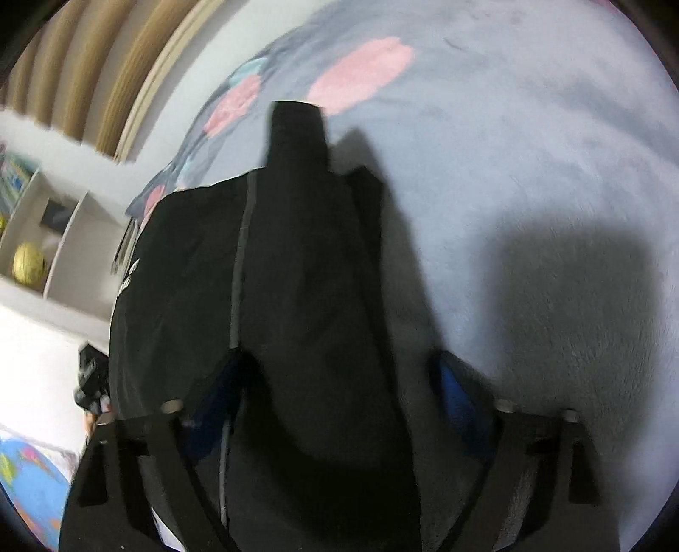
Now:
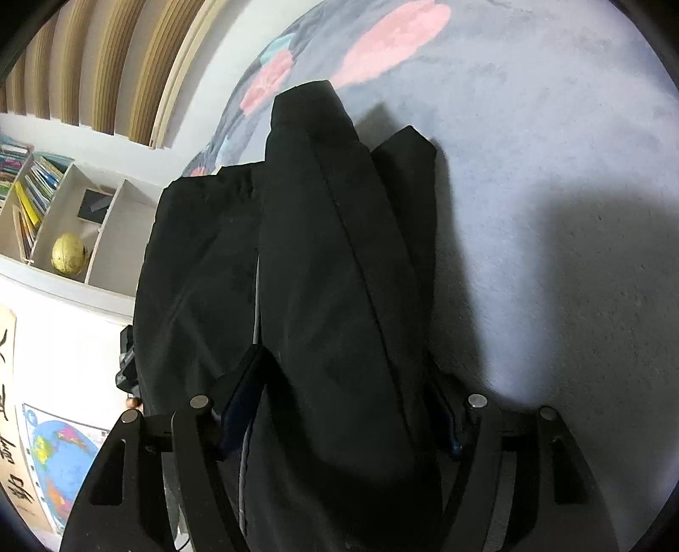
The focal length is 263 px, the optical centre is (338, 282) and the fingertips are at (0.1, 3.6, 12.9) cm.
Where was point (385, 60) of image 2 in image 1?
[348, 96]
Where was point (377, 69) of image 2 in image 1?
[339, 105]
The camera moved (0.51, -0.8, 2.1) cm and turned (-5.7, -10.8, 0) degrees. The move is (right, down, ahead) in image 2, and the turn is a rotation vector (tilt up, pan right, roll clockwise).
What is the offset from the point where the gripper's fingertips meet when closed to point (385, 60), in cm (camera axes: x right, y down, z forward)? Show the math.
In image 1: (348, 96)
Lens distortion: too large to triangulate
Depth ≈ 14.5 cm
Right of the camera ≈ 3.6 cm
Down from the camera ≈ -17.1 cm
From the fingertips = (right, down, depth) - fingertips = (3.6, -17.1, 14.5) - (0.1, 3.6, 12.9) = (3.5, -20.7, 1.6) cm
Between the fingers? no
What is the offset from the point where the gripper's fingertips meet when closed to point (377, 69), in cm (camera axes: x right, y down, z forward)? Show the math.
In image 1: (339, 105)
Lens distortion: too large to triangulate
Depth ≈ 15.0 cm
Right of the camera ≈ 3.0 cm
Down from the camera ≈ -16.3 cm
From the fingertips = (right, down, depth) - fingertips = (3.0, -16.3, 15.0) - (0.1, 3.6, 12.9) = (2.9, -19.9, 2.1) cm
Between the fingers? no
